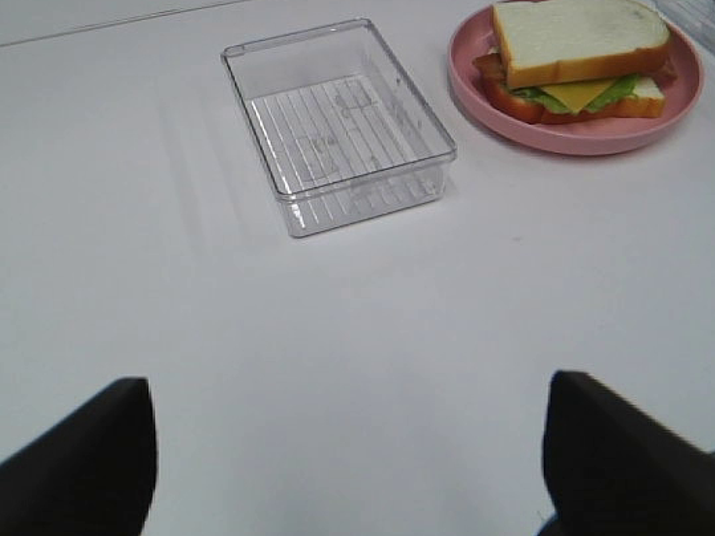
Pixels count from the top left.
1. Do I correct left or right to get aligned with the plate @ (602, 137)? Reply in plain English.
The answer is right.
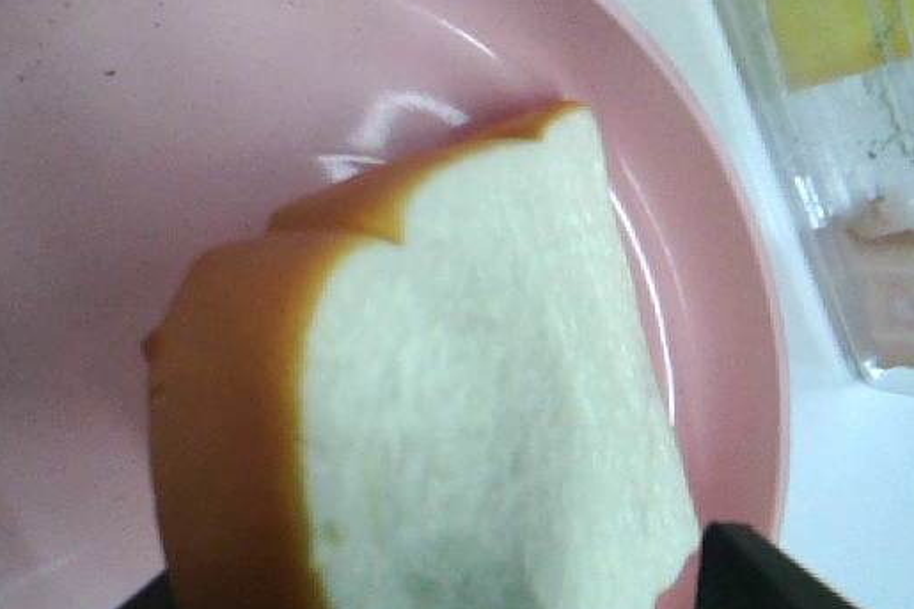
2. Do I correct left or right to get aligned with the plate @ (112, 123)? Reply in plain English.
The answer is left.
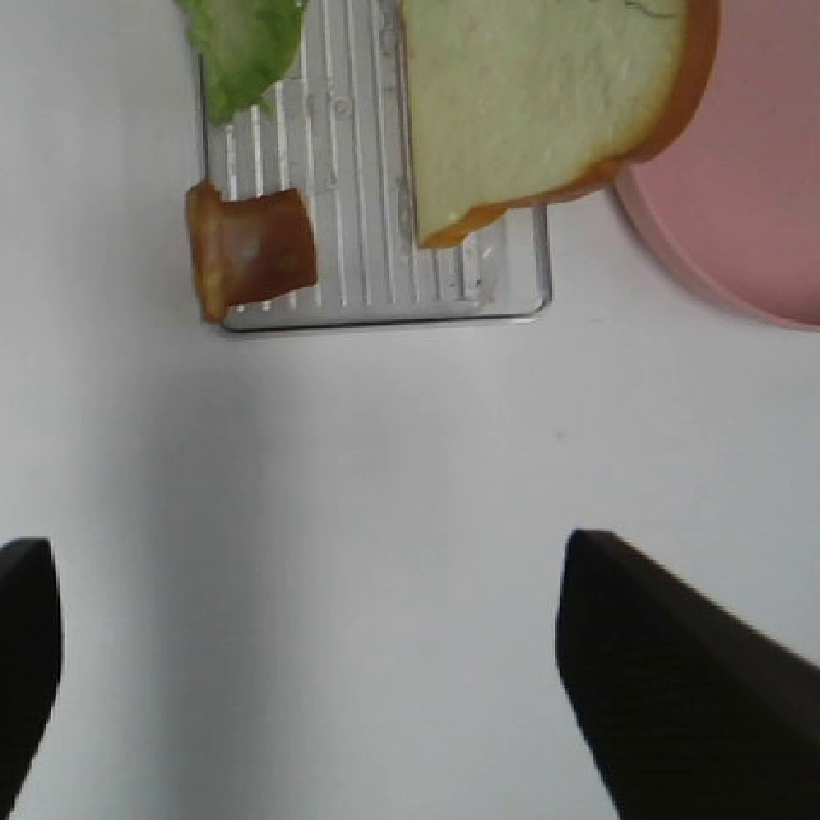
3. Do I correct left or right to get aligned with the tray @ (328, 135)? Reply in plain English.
The answer is right.
